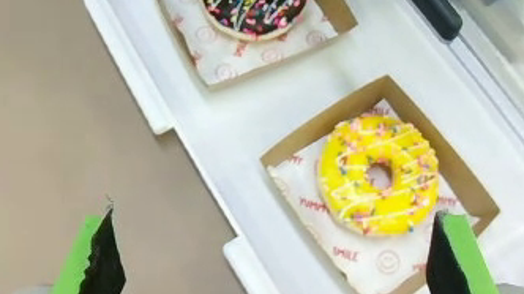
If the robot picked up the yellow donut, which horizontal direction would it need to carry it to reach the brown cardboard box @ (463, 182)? right
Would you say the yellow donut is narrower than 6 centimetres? no
